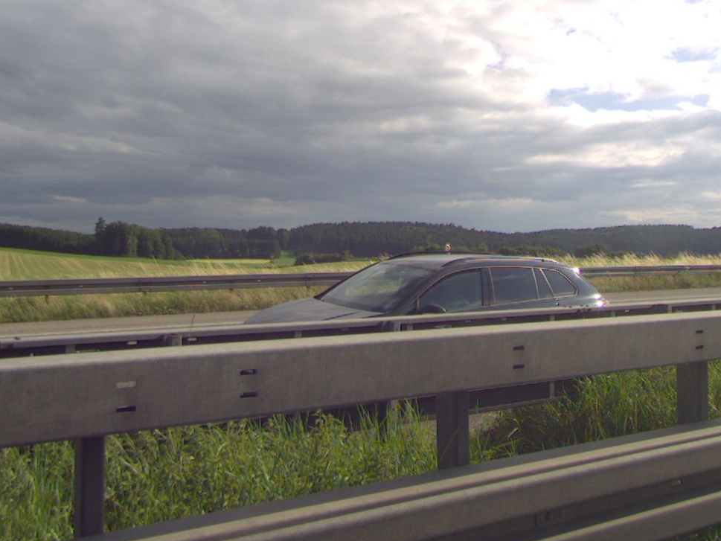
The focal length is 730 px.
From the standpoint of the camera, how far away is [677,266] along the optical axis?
979 inches

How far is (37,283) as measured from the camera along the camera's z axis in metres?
14.5

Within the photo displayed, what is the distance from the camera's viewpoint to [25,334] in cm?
1099

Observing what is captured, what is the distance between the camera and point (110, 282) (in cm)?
1524

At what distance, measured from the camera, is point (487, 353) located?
800 cm

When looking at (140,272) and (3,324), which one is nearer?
(3,324)

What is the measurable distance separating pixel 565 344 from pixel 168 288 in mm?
9932

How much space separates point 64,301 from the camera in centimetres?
1470

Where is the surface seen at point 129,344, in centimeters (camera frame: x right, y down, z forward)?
(-326, 100, 1028)

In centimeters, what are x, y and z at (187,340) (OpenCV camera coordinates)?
(-257, 99, 1084)

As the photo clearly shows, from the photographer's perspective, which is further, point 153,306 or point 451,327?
point 153,306

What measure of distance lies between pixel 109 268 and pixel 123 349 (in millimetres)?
7223

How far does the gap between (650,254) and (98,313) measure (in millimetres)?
18259

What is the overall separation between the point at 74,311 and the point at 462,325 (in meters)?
11.4

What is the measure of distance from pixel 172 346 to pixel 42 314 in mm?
5388

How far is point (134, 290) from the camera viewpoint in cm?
1595

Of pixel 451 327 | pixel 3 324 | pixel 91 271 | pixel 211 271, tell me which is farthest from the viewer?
pixel 211 271

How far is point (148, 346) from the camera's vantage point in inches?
394

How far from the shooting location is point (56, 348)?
9.97 metres

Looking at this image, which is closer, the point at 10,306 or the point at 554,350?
the point at 554,350

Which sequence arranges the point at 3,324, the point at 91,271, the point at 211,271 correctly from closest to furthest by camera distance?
1. the point at 3,324
2. the point at 91,271
3. the point at 211,271

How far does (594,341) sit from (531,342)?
994 mm

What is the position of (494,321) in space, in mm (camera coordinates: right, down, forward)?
(957, 346, 5322)
